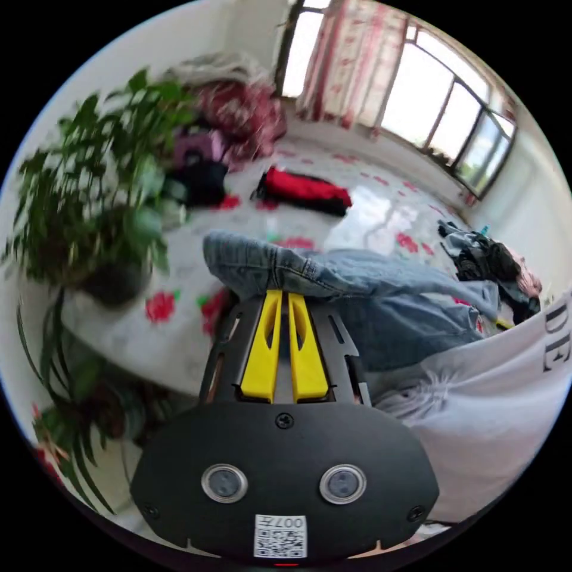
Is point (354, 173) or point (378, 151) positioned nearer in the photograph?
point (354, 173)

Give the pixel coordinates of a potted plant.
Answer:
(89, 203)

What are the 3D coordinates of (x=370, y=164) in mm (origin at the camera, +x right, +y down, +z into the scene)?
(748, -1140, 1153)

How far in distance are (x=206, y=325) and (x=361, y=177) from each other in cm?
116.0

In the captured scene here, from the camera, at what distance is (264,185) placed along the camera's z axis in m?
0.518

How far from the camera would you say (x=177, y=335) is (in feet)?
0.859

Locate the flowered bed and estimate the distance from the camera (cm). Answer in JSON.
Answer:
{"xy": [369, 208], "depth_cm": 64.2}

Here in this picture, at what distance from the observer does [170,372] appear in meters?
0.230

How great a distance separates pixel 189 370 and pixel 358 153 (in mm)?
1950

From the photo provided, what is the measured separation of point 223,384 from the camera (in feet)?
0.200

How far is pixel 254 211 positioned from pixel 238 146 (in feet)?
1.475

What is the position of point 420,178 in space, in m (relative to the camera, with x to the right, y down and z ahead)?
(1.472, -1.240, 1.238)

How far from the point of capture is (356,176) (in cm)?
86.6

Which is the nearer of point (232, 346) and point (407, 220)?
point (232, 346)

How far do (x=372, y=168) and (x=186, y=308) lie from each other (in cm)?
160.8

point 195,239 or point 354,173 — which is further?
point 354,173

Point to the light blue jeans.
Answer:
[364,280]

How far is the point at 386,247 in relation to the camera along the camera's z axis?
51.0 cm

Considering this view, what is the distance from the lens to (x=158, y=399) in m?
0.595

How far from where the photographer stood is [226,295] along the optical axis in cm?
32.3
